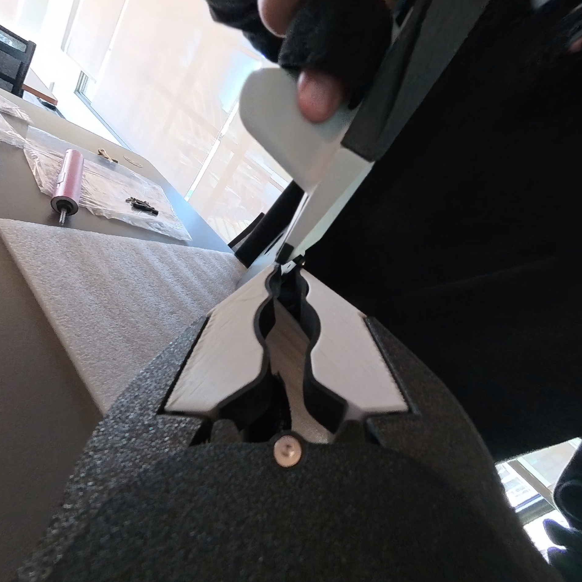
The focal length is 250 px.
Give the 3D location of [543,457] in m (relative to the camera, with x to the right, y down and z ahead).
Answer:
(1.576, 1.035, 1.544)

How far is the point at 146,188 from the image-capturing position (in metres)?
0.431

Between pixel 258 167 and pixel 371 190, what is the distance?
2.286 m

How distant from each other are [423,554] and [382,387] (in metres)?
0.034

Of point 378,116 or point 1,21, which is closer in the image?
point 378,116

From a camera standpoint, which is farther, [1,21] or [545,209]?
[1,21]

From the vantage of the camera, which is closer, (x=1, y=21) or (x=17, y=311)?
(x=17, y=311)

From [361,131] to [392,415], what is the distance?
0.295 ft

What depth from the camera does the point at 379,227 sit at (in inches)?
11.67

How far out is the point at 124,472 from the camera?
52mm

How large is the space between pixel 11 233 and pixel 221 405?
24.2cm

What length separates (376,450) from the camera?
0.052 m

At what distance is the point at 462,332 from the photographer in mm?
253

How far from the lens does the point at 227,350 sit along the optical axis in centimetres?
8.0

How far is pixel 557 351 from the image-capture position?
0.707ft

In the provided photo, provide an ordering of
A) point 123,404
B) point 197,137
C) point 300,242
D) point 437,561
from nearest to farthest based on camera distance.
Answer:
point 437,561 → point 123,404 → point 300,242 → point 197,137

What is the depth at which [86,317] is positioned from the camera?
0.172 metres

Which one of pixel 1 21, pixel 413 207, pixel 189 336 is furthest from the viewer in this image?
pixel 1 21

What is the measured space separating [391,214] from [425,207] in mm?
35

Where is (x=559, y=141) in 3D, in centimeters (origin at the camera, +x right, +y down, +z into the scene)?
(22.6, -12.6, 20.8)

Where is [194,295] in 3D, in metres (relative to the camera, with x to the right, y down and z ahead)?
(-0.106, 0.004, 0.271)

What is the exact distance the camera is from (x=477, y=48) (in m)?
0.227

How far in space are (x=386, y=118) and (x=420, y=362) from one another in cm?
8.0
